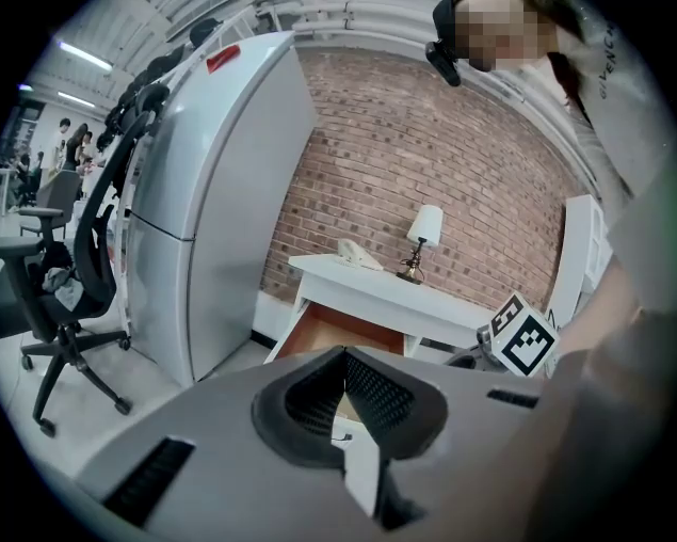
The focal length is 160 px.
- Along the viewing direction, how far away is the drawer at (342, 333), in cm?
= 48.6
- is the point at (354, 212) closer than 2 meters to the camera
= Yep
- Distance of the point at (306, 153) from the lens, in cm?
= 83.8
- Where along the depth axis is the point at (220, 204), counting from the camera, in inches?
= 17.3
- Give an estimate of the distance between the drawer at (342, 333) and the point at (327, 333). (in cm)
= 4.8
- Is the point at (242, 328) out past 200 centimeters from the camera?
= Nope
